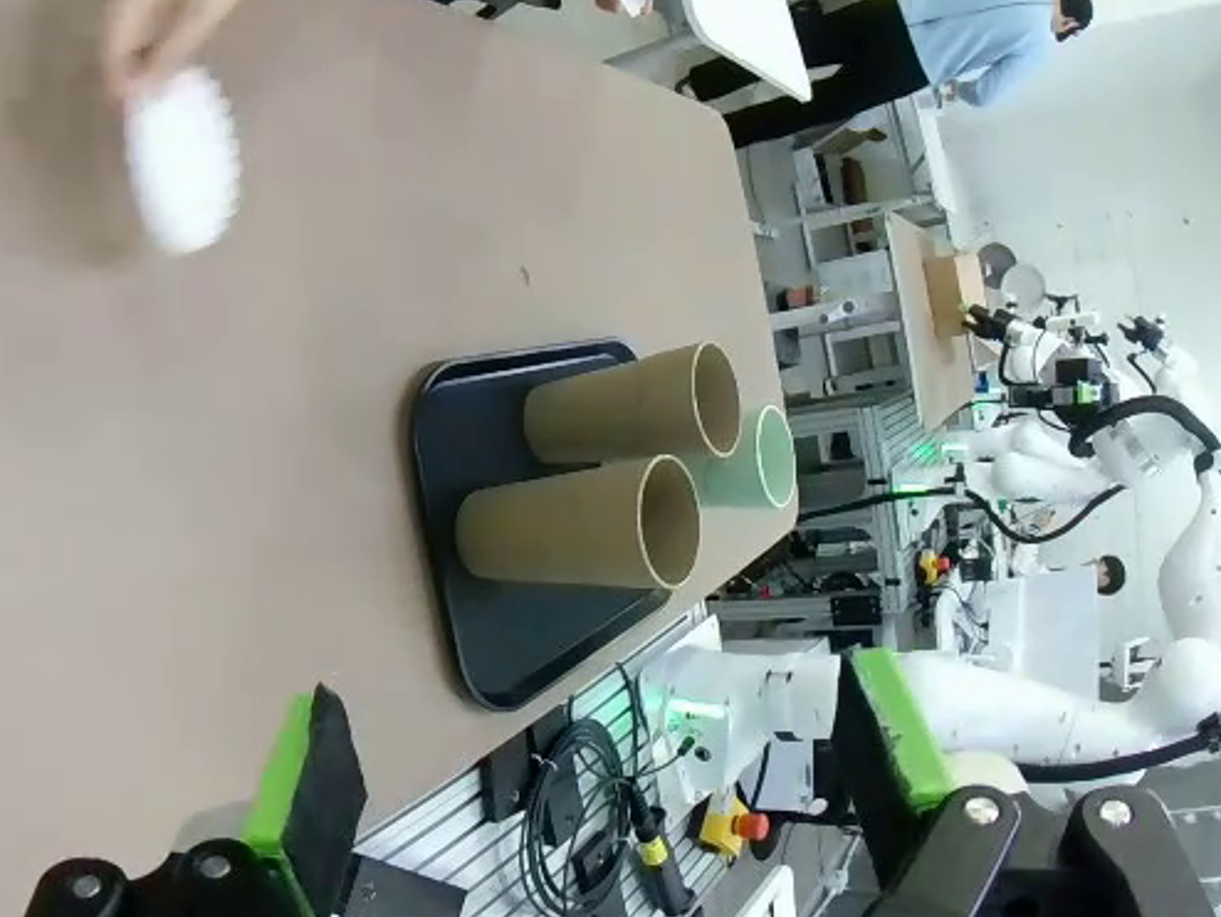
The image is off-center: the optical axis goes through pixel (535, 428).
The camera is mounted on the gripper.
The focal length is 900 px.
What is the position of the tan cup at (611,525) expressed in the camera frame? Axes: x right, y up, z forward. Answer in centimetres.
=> (5.0, -6.3, 54.4)
